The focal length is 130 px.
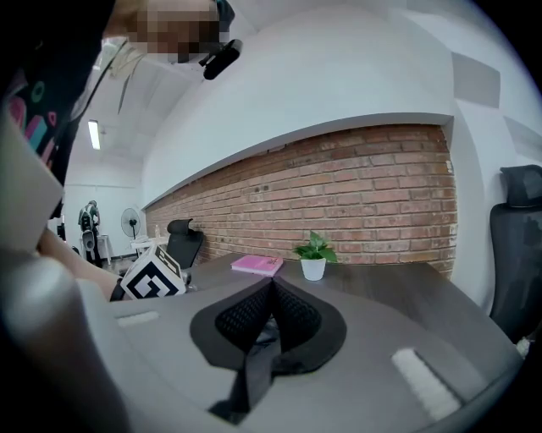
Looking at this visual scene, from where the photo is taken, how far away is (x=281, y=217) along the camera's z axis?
28.37 inches

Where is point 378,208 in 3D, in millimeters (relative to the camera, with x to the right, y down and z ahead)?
(476, -33, 477)

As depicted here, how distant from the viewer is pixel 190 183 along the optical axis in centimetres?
122.6

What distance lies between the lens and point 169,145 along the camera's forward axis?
1.341 meters

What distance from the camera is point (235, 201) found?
891mm

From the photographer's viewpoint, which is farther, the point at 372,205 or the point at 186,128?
the point at 186,128

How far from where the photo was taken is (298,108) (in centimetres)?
49.5

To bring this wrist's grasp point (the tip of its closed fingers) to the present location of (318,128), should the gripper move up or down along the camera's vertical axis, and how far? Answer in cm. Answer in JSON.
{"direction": "up", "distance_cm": 45.0}

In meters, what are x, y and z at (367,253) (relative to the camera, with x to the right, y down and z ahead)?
(0.446, 0.176, 0.506)

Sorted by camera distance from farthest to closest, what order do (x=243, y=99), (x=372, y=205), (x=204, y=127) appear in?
(x=204, y=127) > (x=243, y=99) > (x=372, y=205)

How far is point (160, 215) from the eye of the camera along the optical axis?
74.86 inches

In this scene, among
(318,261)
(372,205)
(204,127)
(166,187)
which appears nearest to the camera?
(318,261)

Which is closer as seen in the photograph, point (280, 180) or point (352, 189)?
point (352, 189)

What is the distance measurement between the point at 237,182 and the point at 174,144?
1.214 metres

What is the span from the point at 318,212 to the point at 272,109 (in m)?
0.599

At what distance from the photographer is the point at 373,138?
1.489 ft

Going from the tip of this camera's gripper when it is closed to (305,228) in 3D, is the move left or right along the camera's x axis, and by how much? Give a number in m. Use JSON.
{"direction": "right", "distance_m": 0.181}

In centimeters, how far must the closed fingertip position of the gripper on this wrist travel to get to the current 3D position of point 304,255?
39.0

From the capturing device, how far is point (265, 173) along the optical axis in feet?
2.487

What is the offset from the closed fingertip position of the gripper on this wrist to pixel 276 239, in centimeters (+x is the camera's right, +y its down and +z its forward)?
(3.3, 8.8, 63.6)

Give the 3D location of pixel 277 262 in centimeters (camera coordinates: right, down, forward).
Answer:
(2.6, 23.4, 61.4)

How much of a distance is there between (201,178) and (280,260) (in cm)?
104.8

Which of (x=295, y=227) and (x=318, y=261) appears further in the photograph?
(x=295, y=227)

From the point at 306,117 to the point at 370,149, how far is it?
1.085ft

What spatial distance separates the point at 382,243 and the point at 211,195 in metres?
1.211

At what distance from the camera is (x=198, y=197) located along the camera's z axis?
3.743ft

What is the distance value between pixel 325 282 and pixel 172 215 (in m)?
1.990
